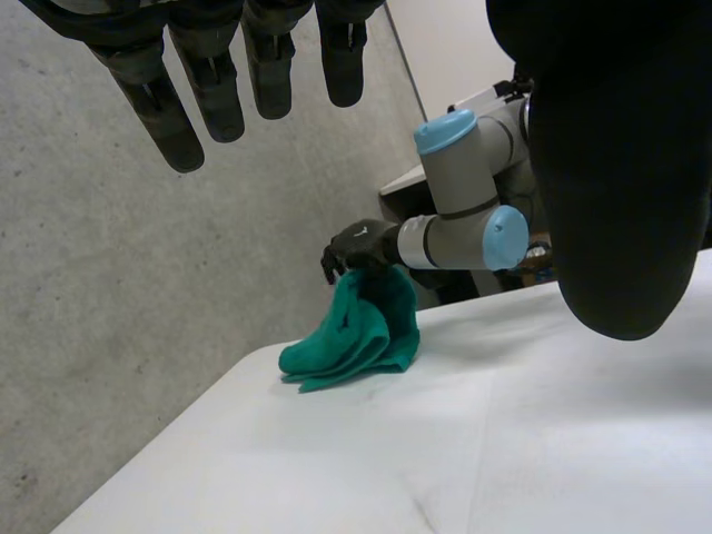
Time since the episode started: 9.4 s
Judge whether the point at (125, 312) lies more than 16 inches away from the camera. Return JSON.
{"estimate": true}
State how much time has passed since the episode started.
9.4 s have passed since the episode started.
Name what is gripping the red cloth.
The cloth is green rather than red, and the dark gripper of a robot arm is at its top.
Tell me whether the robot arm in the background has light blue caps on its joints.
Yes, the arm's joints have light blue caps.
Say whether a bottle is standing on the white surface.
No, there isn't one.
